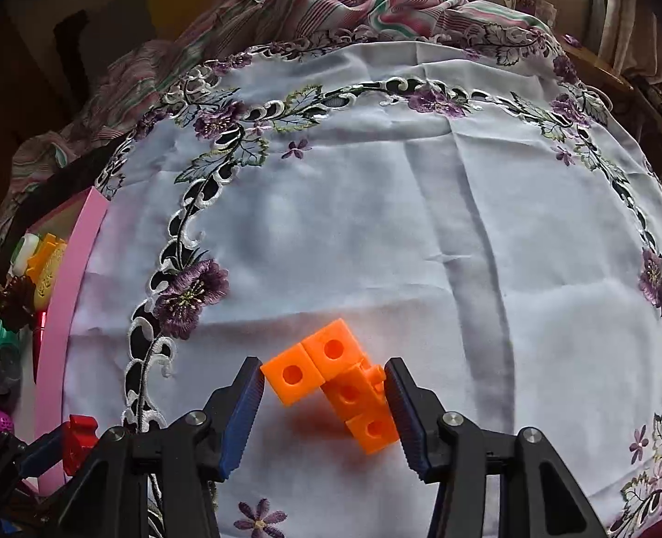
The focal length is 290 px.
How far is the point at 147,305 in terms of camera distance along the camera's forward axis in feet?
0.57

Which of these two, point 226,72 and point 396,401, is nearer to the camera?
point 396,401

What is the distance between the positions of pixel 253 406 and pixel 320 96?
0.941 ft

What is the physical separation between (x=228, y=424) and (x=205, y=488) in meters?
0.02

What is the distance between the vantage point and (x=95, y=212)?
8.46 inches

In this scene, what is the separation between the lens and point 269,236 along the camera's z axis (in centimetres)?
18.8

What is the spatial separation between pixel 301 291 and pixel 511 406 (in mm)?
138

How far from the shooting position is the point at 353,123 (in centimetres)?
23.3

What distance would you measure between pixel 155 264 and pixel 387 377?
18.6cm

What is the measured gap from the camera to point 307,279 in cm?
16.9

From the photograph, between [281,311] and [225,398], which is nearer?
[225,398]

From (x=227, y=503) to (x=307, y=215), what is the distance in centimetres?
18.9

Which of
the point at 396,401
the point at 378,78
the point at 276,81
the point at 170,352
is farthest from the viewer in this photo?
the point at 276,81

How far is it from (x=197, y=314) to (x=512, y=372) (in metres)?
0.19

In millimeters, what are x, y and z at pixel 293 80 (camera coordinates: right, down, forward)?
(-44, -231, 291)

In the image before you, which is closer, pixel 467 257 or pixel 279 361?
pixel 279 361

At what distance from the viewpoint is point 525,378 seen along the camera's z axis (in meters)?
0.12

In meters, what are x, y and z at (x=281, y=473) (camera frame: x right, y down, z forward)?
(-0.025, 0.104, 0.116)

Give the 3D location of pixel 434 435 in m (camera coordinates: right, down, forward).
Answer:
(0.030, 0.047, 0.067)

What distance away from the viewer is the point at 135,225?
0.22 meters

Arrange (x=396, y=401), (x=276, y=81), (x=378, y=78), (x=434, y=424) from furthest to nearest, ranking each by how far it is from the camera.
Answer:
(x=276, y=81) > (x=378, y=78) > (x=396, y=401) > (x=434, y=424)

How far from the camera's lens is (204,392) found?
0.14 m

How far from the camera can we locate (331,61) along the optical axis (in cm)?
29.0
